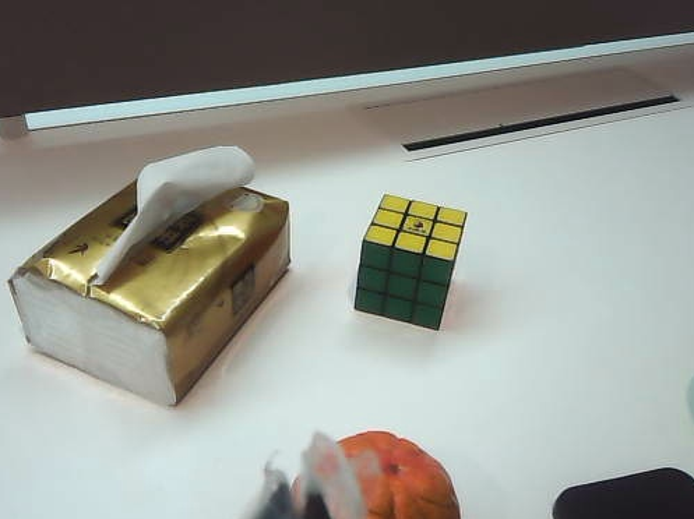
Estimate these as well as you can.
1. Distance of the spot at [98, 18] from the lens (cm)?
It's 51.7 centimetres away.
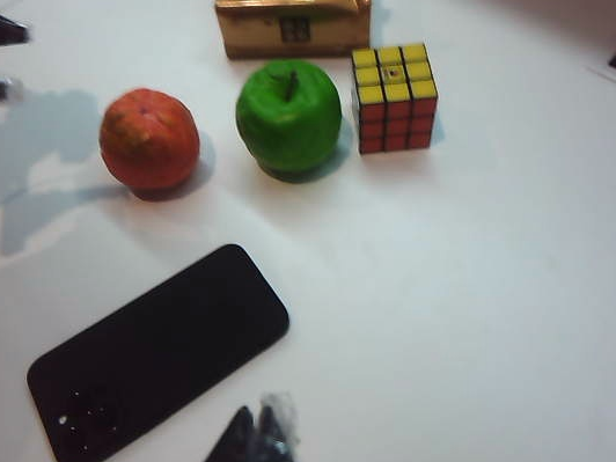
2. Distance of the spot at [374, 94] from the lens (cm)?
It's 38.0 centimetres away.
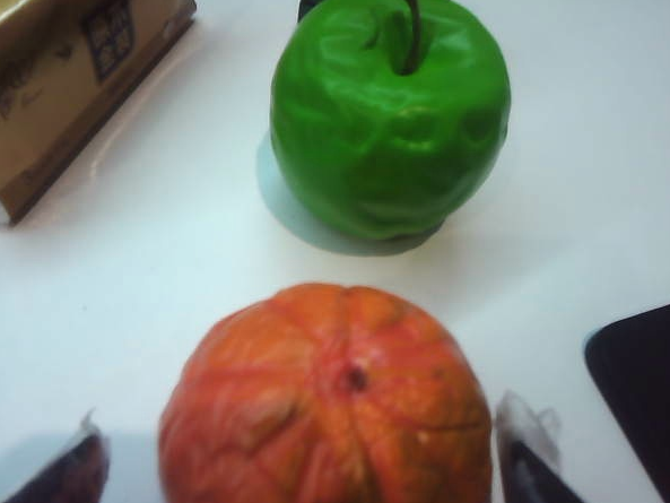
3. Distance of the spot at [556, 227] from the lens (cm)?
It's 21.0 centimetres away.
